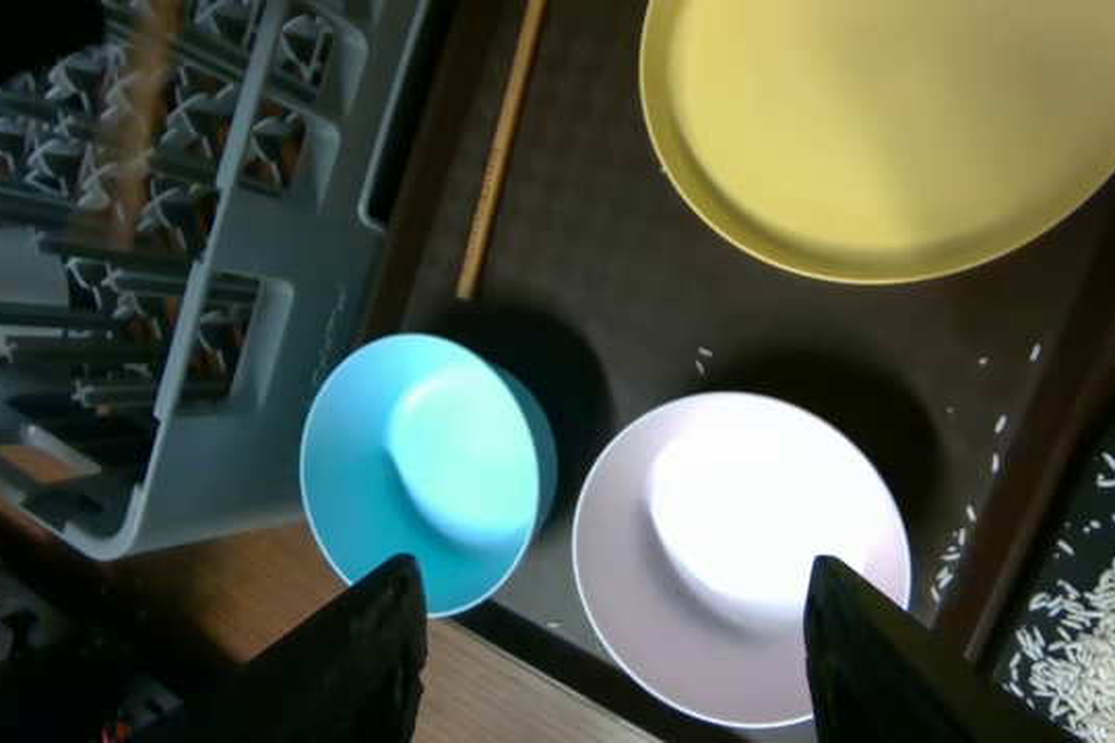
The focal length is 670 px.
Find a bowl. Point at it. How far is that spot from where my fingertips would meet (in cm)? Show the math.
Where the fingertips would meet: at (605, 614), depth: about 9.5 cm
Bowl: at (729, 492), depth: about 27.2 cm
Forward = object depth - fingertip depth = 27.2 - 9.5 = 17.7 cm
Right of the fingertips: about 5.0 cm
Down from the fingertips: about 1.5 cm
Straight-line distance = sqrt(forward^2 + right^2 + down^2) = sqrt(17.7^2 + 5.0^2 + 1.5^2) = 18.5 cm
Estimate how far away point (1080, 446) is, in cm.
24.1
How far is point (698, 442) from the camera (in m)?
0.276
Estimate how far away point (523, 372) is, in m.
0.315
